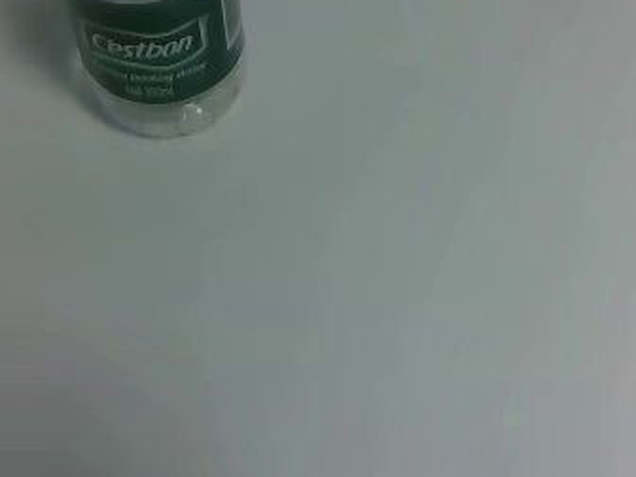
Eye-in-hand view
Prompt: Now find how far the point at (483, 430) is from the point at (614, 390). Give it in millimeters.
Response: 45 millimetres

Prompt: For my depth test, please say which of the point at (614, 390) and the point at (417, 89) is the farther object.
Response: the point at (417, 89)

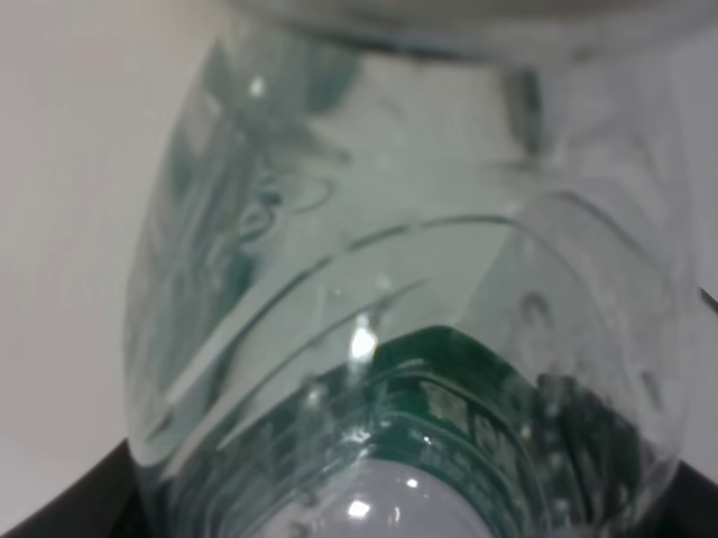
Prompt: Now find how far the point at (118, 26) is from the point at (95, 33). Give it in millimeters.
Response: 6 millimetres

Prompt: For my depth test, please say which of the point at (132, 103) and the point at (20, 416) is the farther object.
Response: the point at (20, 416)

